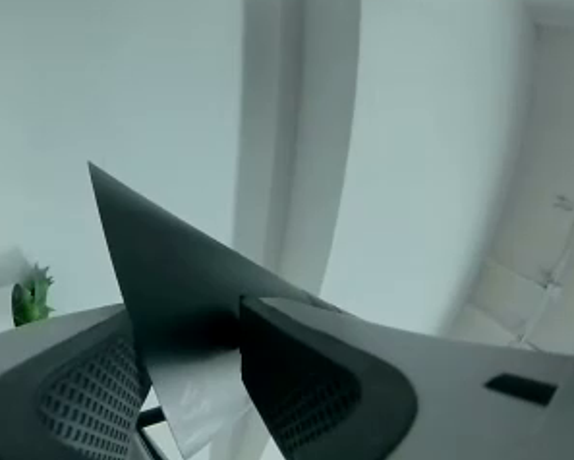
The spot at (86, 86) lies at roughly 34 centimeters from the camera.
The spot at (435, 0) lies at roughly 54 centimeters from the camera.
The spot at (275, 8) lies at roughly 49 centimeters from the camera.
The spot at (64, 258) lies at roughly 45 centimeters from the camera.
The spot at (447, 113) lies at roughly 71 centimeters from the camera.
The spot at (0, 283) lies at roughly 39 centimeters from the camera.
